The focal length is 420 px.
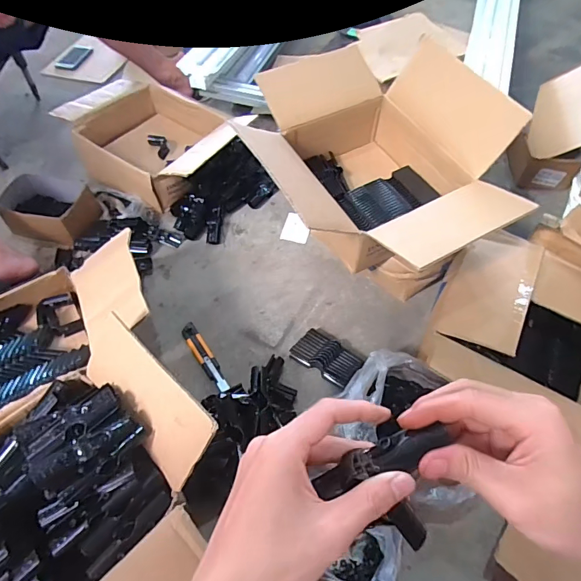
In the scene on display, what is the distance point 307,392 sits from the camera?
0.817 metres

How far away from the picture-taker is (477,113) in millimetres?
801

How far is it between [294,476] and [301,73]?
865 millimetres

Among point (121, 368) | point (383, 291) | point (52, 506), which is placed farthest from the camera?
point (383, 291)

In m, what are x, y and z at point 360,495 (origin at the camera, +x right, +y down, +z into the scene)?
(0.043, 0.127, 0.258)

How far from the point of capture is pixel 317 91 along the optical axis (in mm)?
907

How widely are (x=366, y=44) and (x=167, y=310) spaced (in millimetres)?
1071

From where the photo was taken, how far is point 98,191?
3.757 ft

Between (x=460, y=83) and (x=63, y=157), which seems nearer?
(x=460, y=83)

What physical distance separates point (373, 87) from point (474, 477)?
0.880m

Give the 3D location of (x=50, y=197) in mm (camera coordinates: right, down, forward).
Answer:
(-638, -247, 1111)

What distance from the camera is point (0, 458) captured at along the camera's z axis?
2.028 feet

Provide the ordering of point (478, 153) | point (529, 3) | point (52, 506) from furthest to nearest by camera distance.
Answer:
point (529, 3)
point (478, 153)
point (52, 506)

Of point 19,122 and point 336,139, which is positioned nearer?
point 336,139

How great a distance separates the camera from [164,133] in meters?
1.241

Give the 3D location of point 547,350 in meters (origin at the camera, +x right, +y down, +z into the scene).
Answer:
(0.488, 0.114, 0.791)

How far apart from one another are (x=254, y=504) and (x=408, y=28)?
5.057 feet

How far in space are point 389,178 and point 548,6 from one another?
153.7cm

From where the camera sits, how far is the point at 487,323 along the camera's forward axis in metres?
0.753

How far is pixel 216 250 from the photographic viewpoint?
1035 millimetres

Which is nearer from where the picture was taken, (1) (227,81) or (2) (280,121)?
(2) (280,121)

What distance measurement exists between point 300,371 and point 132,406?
34.0 cm

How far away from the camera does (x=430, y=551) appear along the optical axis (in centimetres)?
66.6
